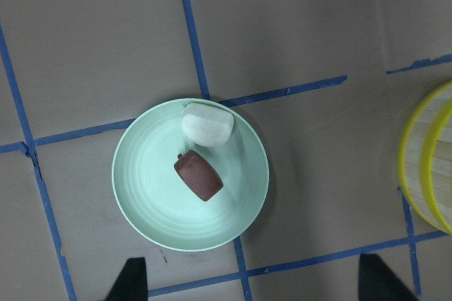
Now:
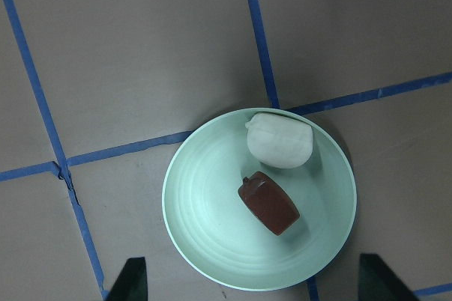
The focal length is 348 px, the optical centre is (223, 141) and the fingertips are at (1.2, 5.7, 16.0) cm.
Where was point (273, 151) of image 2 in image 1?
[200, 132]
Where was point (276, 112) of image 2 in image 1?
[204, 102]
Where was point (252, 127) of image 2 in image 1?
[184, 113]
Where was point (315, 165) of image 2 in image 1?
[239, 147]
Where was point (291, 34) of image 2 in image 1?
[219, 43]
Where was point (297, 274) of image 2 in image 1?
[223, 236]
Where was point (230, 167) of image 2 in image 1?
[170, 148]
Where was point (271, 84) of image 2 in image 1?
[204, 82]
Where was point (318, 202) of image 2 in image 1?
[241, 177]
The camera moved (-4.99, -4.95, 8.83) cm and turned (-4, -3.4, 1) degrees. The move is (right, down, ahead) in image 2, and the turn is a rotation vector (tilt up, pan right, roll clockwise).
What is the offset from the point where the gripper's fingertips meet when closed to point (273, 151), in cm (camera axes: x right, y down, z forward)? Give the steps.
Match in image 1: (200, 132)
Lens distortion: small
Without the rotation = (200, 132) rotated by (4, 3.4, -1) degrees = (220, 108)
Disparity in x = 220 - 273 = -53 px
Pixels from centre = 220 - 223 = -3 px
Depth = (focal length × move right - pixels from centre × move ahead) / disparity = (348 × (-4.99) - (-3) × 8.83) / (-53) = (-1736.52 - (-26.49)) / (-53) = -1710.03 / (-53) = 32.3 cm
Right of the camera = (x - centre x) × depth / focal length = (273 - 223) × 32.3 / 348 = 4.6 cm
Down from the camera = (y - centre y) × depth / focal length = (151 - 141) × 32.3 / 348 = 0.9 cm
From the fingertips = (right, down, depth) - fingertips = (4.6, 0.9, 32.3) - (1.2, 5.7, 16.0) = (3.4, -4.8, 16.3) cm
Would the fingertips close on that exact spot? no
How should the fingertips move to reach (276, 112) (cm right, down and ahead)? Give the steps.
Match in image 1: (204, 102)
Lens distortion: small
Without the rotation = (204, 102) rotated by (4, 3.4, -1) degrees = (224, 77)
Disparity in x = 224 - 276 = -52 px
Pixels from centre = 224 - 223 = 1 px
Depth = (focal length × move right - pixels from centre × move ahead) / disparity = (348 × (-4.99) - 1 × 8.83) / (-52) = (-1736.52 - 8.83) / (-52) = -1745.35 / (-52) = 33.6 cm
Right of the camera = (x - centre x) × depth / focal length = (276 - 223) × 33.6 / 348 = 5.1 cm
Down from the camera = (y - centre y) × depth / focal length = (112 - 141) × 33.6 / 348 = -2.8 cm
From the fingertips = (right, down, depth) - fingertips = (5.1, -2.8, 33.6) - (1.2, 5.7, 16.0) = (3.9, -8.5, 17.6) cm
Would the fingertips close on that exact spot? no
